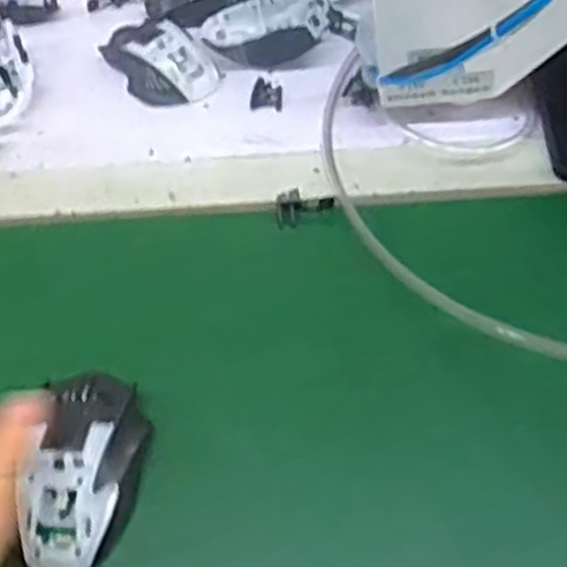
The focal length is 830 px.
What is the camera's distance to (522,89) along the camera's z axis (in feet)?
2.112

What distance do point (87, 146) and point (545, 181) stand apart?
35.7cm

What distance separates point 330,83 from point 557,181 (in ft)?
0.640

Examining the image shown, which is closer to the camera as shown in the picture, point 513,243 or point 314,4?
point 513,243

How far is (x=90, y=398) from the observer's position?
1.646 feet

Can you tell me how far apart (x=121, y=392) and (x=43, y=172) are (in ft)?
0.749

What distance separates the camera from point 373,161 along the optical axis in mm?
630

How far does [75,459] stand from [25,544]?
52 millimetres

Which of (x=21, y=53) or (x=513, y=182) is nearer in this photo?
(x=513, y=182)

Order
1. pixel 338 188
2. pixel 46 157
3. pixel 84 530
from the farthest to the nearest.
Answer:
pixel 46 157, pixel 338 188, pixel 84 530

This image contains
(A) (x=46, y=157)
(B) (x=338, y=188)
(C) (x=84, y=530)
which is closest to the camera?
(C) (x=84, y=530)

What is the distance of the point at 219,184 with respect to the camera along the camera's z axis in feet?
2.058

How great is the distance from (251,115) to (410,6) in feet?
0.544

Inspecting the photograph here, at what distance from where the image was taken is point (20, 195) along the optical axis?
634mm

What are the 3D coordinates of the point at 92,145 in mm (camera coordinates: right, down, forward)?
(-157, -113, 669)

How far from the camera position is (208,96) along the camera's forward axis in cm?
69.3

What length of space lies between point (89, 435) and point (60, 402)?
0.034 m

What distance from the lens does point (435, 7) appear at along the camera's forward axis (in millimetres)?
564

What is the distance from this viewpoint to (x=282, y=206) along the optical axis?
2.010ft

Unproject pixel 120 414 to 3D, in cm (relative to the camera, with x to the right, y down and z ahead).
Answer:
(-9.7, 7.7, 49.6)

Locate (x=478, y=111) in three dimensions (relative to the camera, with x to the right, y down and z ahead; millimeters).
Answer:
(154, -136, 658)

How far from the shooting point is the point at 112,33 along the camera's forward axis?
2.409ft
